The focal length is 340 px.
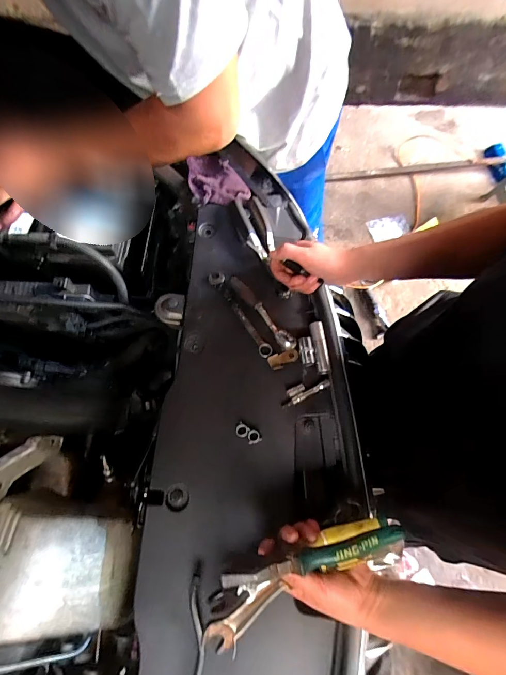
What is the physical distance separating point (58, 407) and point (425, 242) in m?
0.562

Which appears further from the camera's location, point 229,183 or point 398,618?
point 229,183

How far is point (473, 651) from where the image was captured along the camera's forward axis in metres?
0.320

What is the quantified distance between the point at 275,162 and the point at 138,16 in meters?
0.363

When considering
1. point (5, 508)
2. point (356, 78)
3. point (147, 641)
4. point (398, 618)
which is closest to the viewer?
point (398, 618)

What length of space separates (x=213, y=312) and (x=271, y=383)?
144 millimetres

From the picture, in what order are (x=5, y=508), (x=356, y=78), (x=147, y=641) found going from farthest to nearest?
(x=356, y=78) > (x=5, y=508) > (x=147, y=641)

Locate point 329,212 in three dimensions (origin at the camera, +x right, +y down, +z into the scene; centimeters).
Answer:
(36.3, -59.4, 162.1)

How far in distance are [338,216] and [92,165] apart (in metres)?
1.315

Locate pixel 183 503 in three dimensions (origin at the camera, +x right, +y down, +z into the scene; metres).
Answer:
(-0.093, 0.220, 0.452)

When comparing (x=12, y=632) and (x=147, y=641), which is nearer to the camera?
(x=147, y=641)

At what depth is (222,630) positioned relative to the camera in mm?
363

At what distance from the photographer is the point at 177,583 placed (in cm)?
42.5

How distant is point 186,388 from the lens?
1.623ft

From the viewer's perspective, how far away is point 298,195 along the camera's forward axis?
0.828 m

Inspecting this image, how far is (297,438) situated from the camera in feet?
1.548

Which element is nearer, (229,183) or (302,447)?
(302,447)

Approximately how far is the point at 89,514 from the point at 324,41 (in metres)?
0.872

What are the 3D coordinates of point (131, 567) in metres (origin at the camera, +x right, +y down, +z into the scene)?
(-0.190, 0.358, 0.531)

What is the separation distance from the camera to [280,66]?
572mm

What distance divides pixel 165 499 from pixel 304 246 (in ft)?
1.284

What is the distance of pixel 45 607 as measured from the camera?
46.2 cm

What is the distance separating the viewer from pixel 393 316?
145.8 cm
